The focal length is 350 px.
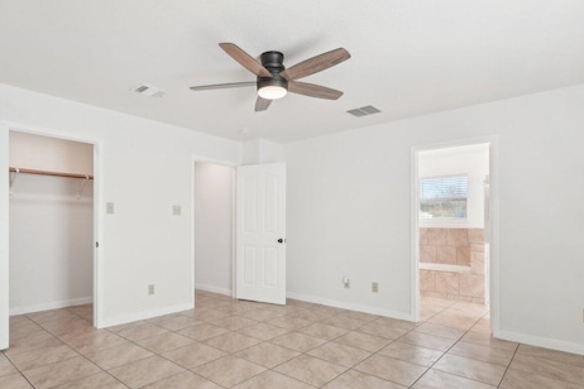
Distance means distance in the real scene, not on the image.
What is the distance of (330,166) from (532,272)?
8.67 feet

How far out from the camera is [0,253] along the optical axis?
2.95 meters

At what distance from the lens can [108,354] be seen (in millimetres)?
2964

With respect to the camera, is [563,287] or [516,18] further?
[563,287]

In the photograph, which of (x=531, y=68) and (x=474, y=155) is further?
(x=474, y=155)

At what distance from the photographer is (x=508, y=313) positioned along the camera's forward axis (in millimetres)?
3776

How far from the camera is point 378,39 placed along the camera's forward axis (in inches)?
103

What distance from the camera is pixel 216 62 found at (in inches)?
111

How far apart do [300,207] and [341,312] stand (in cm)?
167

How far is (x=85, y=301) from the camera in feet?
15.8

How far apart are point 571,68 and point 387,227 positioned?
230cm

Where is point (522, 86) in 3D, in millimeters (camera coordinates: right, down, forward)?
(2134, -995, 3603)

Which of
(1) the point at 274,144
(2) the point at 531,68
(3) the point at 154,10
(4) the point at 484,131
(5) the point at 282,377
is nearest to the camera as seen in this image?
(3) the point at 154,10

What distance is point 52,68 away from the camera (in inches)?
112

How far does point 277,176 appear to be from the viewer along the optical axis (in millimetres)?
5171

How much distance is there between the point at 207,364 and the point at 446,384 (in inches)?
73.1

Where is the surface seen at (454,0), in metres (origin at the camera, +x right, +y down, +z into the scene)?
(0.93, -1.11, 2.22)

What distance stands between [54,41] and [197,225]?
13.3 ft

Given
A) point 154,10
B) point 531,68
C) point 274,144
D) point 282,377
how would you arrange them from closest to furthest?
point 154,10
point 282,377
point 531,68
point 274,144

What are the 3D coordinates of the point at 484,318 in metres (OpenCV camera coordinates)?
(2.37, 1.57, 4.57)

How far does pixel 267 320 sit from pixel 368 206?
1.98 m

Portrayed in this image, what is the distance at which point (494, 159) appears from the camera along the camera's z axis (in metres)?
3.96

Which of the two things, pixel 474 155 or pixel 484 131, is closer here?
pixel 484 131
